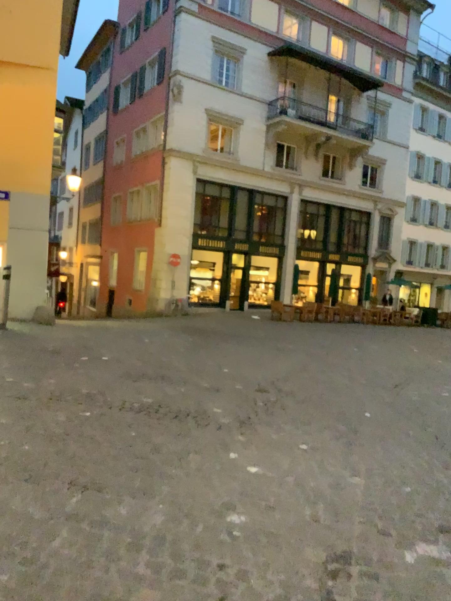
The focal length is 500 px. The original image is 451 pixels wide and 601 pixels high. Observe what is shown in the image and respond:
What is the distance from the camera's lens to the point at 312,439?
4102 mm

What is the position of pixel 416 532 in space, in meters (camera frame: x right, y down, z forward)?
(1.01, 1.26, 2.64)

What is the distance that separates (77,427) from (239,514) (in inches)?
67.2

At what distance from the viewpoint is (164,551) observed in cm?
233

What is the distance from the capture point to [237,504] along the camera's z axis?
2.85 meters

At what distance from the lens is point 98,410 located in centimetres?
439

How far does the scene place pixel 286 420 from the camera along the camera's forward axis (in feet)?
14.9

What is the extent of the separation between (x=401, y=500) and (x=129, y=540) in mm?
1658

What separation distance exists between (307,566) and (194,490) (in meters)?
0.88

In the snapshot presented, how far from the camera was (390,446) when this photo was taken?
4.01m

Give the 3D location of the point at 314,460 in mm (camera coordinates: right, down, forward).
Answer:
(654, 1206, 3639)

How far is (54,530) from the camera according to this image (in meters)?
2.42

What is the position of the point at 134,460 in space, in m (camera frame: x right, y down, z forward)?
(-0.61, 1.11, 3.36)

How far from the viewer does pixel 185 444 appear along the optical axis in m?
3.76

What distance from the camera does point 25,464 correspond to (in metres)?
3.13
